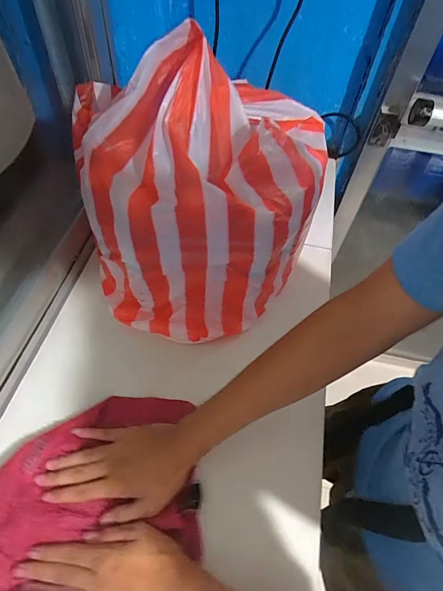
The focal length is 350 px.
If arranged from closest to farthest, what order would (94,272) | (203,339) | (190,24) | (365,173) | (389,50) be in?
(190,24)
(203,339)
(94,272)
(389,50)
(365,173)

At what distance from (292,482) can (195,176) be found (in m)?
0.39

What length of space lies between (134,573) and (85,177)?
0.44 meters

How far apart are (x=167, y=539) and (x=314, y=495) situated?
182mm

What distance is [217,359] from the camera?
2.227ft

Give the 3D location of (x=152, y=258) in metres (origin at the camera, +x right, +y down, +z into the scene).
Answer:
(-0.089, -0.048, 0.454)

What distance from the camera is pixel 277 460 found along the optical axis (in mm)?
452

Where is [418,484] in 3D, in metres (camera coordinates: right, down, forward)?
(0.183, 0.175, 0.327)

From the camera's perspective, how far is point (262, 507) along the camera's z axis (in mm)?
430

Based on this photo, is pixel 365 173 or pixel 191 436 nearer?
pixel 191 436

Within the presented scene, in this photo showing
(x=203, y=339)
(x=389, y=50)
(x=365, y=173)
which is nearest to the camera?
(x=203, y=339)

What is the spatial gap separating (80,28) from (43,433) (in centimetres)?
55.8

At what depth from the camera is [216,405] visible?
15.64 inches

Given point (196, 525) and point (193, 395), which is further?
point (193, 395)

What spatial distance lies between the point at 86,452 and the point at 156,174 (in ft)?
1.13

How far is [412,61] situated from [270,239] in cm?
52.6

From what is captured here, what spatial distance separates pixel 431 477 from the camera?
1.049 feet

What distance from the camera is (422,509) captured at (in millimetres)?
312

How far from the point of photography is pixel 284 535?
1.355 ft

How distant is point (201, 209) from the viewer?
38.5cm

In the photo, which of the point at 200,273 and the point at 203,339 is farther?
the point at 203,339

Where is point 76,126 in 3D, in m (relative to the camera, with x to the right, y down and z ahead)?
(-0.197, -0.230, 0.481)

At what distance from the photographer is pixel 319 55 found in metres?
0.77
